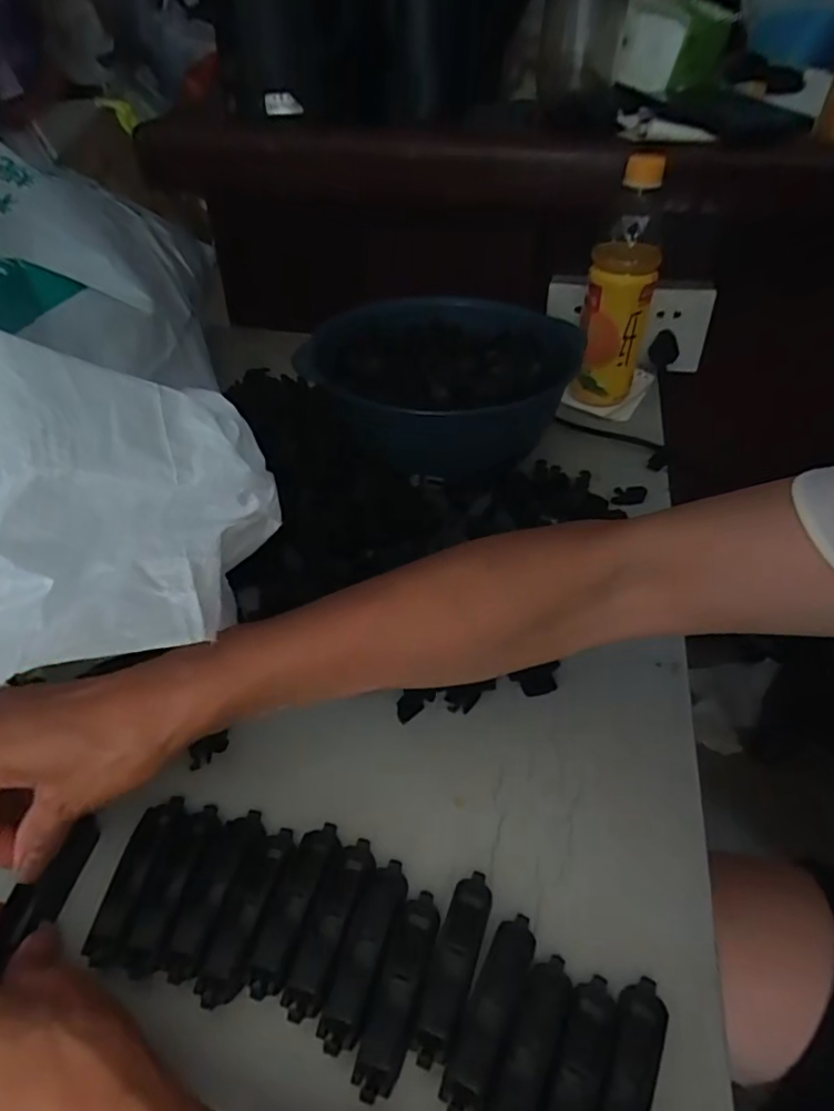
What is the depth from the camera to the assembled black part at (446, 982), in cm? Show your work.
Edge pixels: (478, 872), (423, 1068)
Actual span across the line of sight ≈ 8.7 cm
Apparent span = √((478 - 423)² + (1068 - 872)²) = 204 px
Focal length ≈ 630 px
Distance from the camera = focal length · actual span / apparent span = 630 · 8.7 / 204 = 26.9 cm
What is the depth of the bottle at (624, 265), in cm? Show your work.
Edge pixels: (645, 153), (600, 409)
Actual span across the line of sight ≈ 23.7 cm
Apparent span = √((645 - 600)² + (409 - 153)²) = 260 px
Distance from the camera = focal length · actual span / apparent span = 630 · 23.7 / 260 = 57.4 cm
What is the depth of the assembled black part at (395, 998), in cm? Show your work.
Edge pixels: (427, 892), (367, 1102)
Actual span across the line of sight ≈ 9.1 cm
Apparent span = √((427 - 367)² + (1102 - 892)²) = 218 px
Distance from the camera = focal length · actual span / apparent span = 630 · 9.1 / 218 = 26.3 cm
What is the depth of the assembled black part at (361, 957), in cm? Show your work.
Edge pixels: (395, 861), (328, 1054)
Actual span across the line of sight ≈ 8.8 cm
Apparent span = √((395 - 328)² + (1054 - 861)²) = 204 px
Distance from the camera = focal length · actual span / apparent span = 630 · 8.8 / 204 = 27.2 cm
